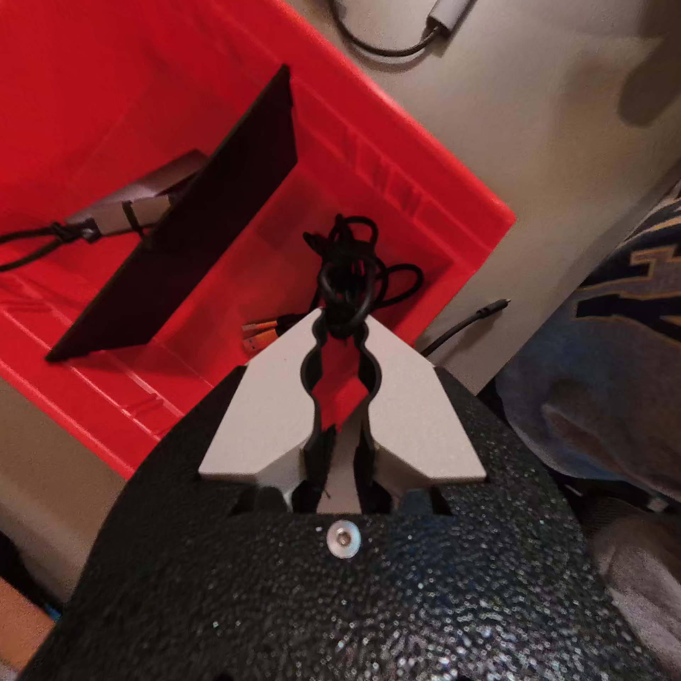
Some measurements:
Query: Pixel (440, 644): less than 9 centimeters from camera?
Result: yes
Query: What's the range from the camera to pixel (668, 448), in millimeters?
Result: about 198 millimeters
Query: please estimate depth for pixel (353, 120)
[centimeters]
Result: about 14.6 centimeters
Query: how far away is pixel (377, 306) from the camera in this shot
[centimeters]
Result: about 21.3 centimeters
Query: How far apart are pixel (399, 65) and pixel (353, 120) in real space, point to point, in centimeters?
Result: about 13.2 centimeters
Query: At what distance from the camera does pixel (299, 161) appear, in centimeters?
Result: about 21.5 centimeters
